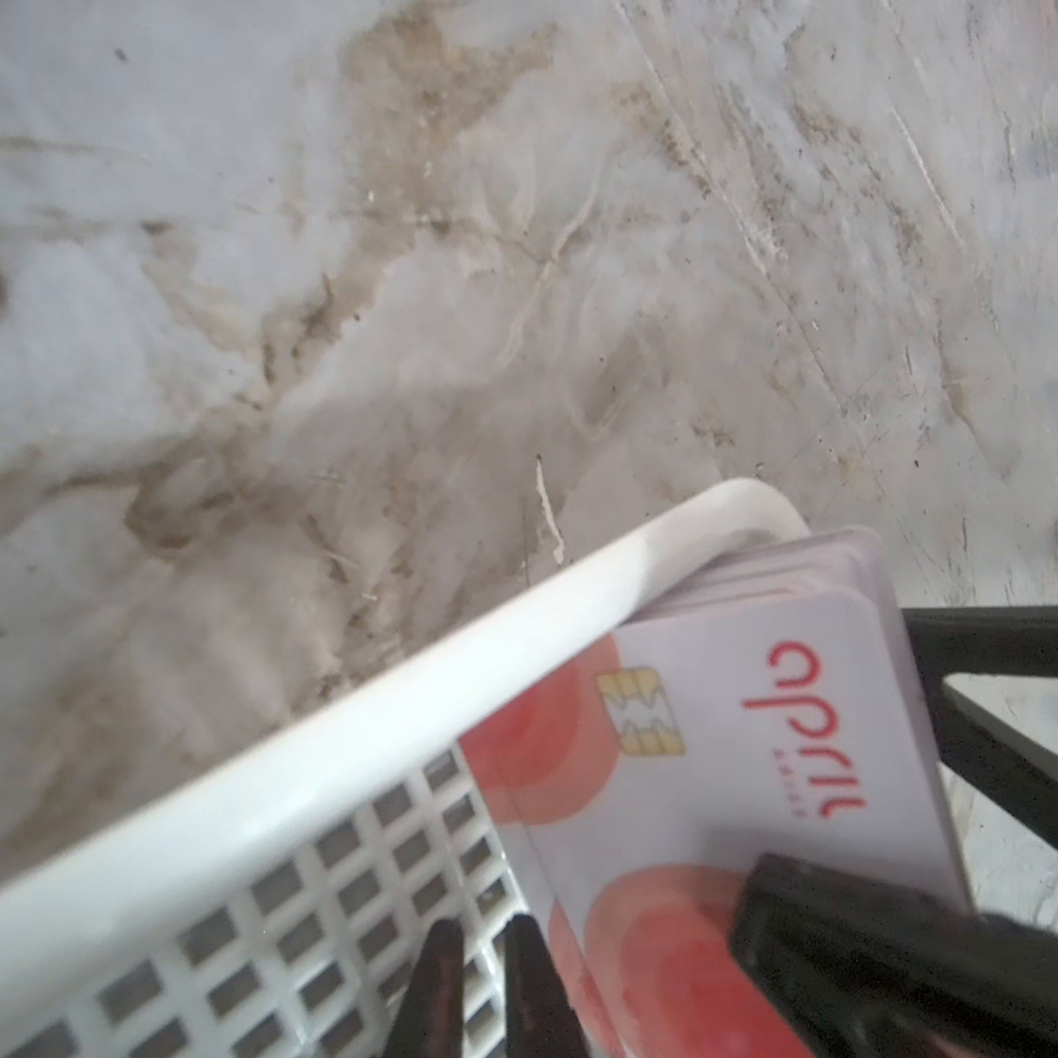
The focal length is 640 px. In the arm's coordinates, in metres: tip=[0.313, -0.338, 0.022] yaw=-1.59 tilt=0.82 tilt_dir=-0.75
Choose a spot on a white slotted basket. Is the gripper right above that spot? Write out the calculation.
White slotted basket: pixel (168, 987)
Where the gripper would land: (438, 941)
Offset right in the picture ≈ -0.040 m
Offset up in the picture ≈ 0.004 m
Picture right, in the arm's axes = (cos(yaw), sin(yaw)) = (cos(-1.59), sin(-1.59)) = (-0.019, -1.000)
Picture up, in the arm's axes = (-sin(yaw), cos(yaw)) = (1.000, -0.019)
Move = offset right · picture right + offset up · picture up = -0.040 · (-0.019, -1.000) + 0.004 · (1.000, -0.019) = (0.005, 0.040) m
New position = tip + move = (0.313, -0.338) + (0.005, 0.040) = (0.318, -0.298) m
Length of the move = √(0.005² + 0.040²) = 0.040 m
Lined up (within 0.02 m)? 0.040 ≥ 0.02, so no
